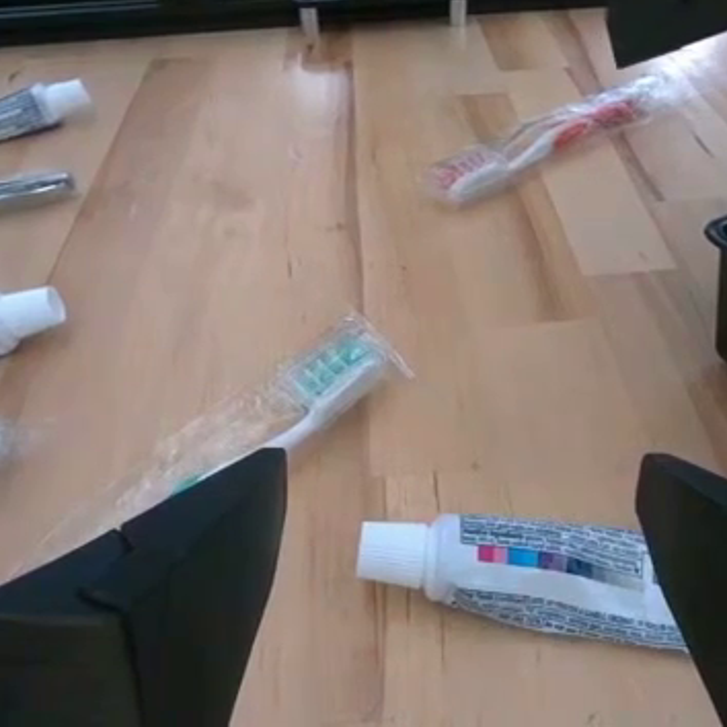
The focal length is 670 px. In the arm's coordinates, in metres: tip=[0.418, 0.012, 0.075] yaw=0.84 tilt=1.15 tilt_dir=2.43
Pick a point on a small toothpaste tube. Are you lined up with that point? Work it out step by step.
Small toothpaste tube: pixel (524, 576)
Where the gripper would land, going straight down: (468, 678)
Error right in the picture ≈ 0.016 m
Error up in the picture ≈ 0.020 m
Picture right, in the arm's axes = (cos(yaw), sin(yaw)) = (cos(0.84), sin(0.84)) = (0.667, 0.745)
Picture up, in the arm's axes = (-sin(yaw), cos(yaw)) = (-0.745, 0.667)
Move = error right × picture right + error up × picture up = 0.016 × (0.667, 0.745) + 0.020 × (-0.745, 0.667) = (-0.004, 0.025) m
New position = tip + move = (0.418, 0.012) + (-0.004, 0.025) = (0.414, 0.037) m
Length of the move = √((-0.004)² + 0.025²) = 0.025 m
Lined up (within 0.02 m)? 0.025 ≥ 0.02, so no
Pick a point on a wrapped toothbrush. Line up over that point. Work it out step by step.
Wrapped toothbrush: pixel (276, 407)
Where the gripper would land, going straight down: (468, 678)
Error right in the picture ≈ -0.061 m
Error up in the picture ≈ 0.088 m
Picture right, in the arm's axes = (cos(yaw), sin(yaw)) = (cos(0.84), sin(0.84)) = (0.667, 0.745)
Picture up, in the arm's axes = (-sin(yaw), cos(yaw)) = (-0.745, 0.667)
Move = error right × picture right + error up × picture up = -0.061 × (0.667, 0.745) + 0.088 × (-0.745, 0.667) = (-0.106, 0.013) m
New position = tip + move = (0.418, 0.012) + (-0.106, 0.013) = (0.312, 0.025) m
Length of the move = √((-0.106)² + 0.013²) = 0.107 m
Already lined up (within 0.02 m)? 0.107 ≥ 0.02, so no
